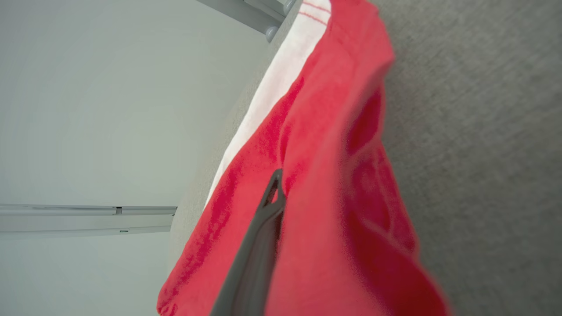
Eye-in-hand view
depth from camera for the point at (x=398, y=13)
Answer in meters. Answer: 0.095 m
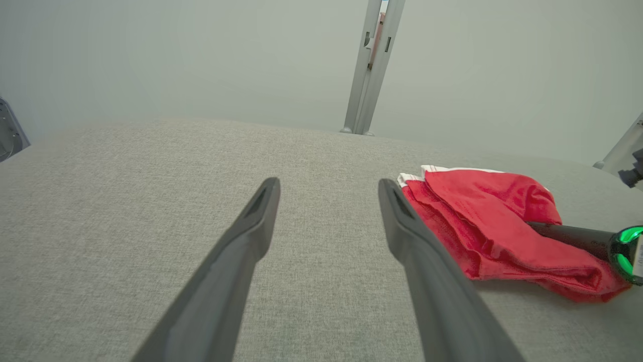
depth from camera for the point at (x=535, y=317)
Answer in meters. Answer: 0.191 m
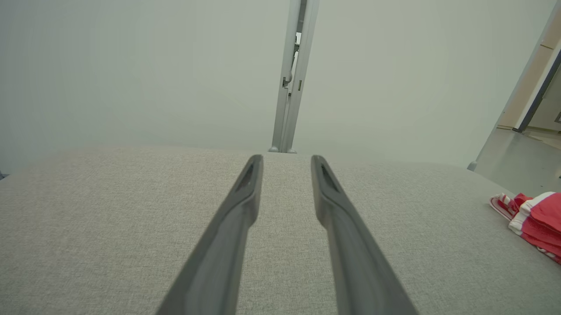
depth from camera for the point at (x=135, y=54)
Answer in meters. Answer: 0.636 m
